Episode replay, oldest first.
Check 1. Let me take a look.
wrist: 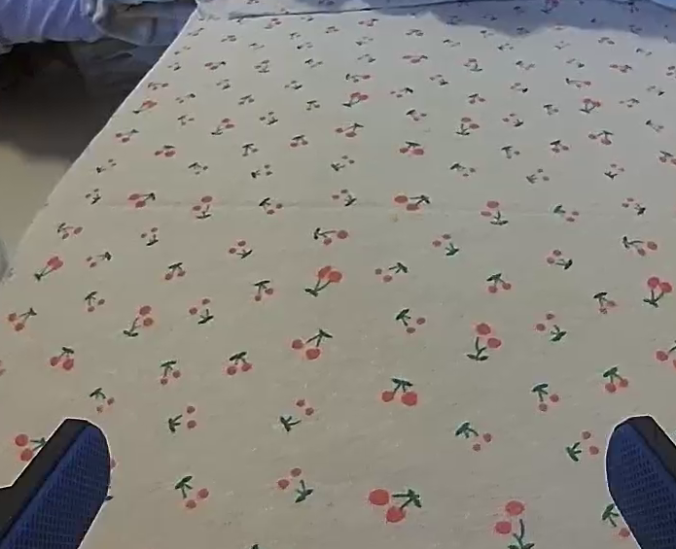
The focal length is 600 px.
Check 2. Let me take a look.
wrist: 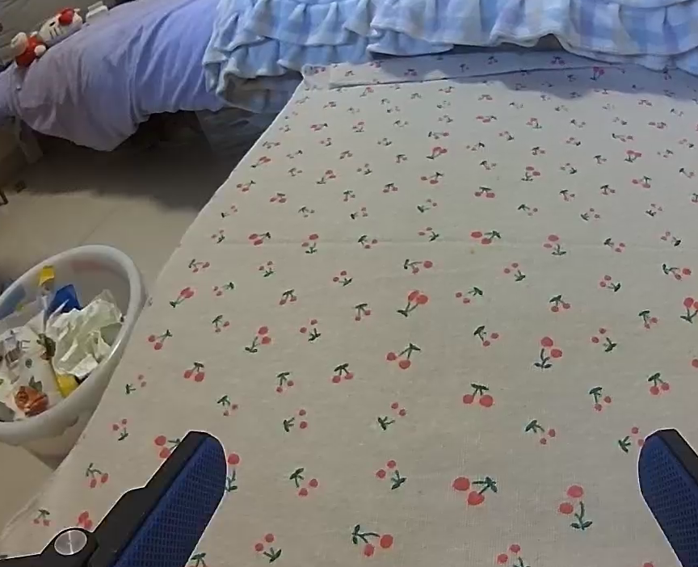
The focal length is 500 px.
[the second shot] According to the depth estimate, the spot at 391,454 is 0.206m from the camera.
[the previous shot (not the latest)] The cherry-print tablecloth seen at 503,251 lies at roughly 0.272m from the camera.
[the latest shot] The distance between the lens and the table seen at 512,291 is 0.256m.
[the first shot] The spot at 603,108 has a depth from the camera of 0.347m.
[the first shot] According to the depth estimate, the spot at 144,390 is 0.239m from the camera.
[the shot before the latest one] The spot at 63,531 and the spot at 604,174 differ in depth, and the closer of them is the spot at 63,531.
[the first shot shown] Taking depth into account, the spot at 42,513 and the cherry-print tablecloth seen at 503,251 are 0.232m apart.
